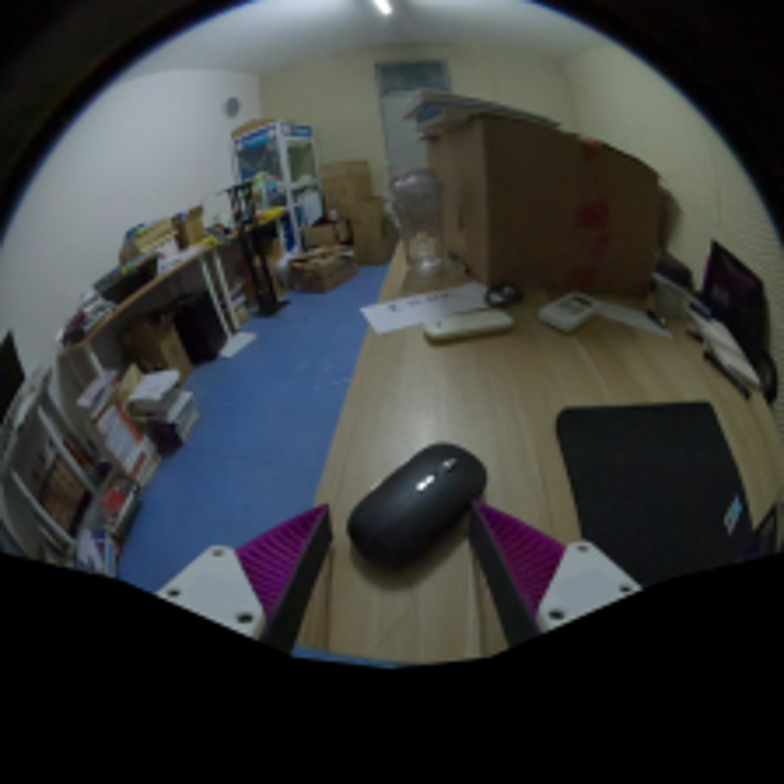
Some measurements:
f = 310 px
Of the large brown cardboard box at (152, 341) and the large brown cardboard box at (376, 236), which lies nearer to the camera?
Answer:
large brown cardboard box at (152, 341)
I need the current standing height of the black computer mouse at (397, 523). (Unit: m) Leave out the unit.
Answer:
0.039
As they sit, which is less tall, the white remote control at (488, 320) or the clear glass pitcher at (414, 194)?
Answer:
white remote control
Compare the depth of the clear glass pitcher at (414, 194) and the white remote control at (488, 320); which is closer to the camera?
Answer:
white remote control
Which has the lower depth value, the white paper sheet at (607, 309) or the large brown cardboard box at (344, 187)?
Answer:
white paper sheet
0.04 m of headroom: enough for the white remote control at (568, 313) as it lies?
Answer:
yes
